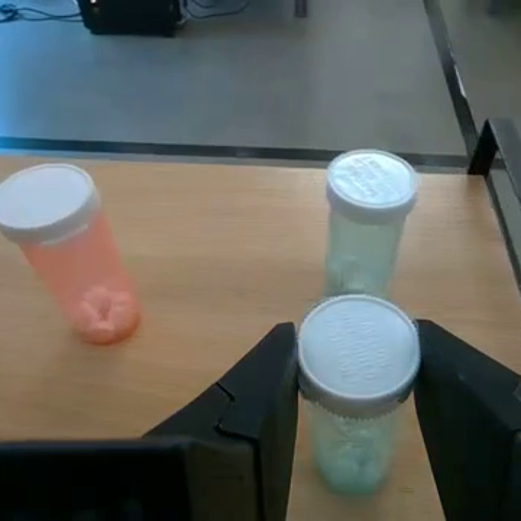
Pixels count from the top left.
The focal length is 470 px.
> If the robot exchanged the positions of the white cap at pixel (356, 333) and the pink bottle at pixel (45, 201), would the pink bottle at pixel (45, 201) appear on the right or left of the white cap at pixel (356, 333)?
right
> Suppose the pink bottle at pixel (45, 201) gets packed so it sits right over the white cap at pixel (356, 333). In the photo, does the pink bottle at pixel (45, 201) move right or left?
right
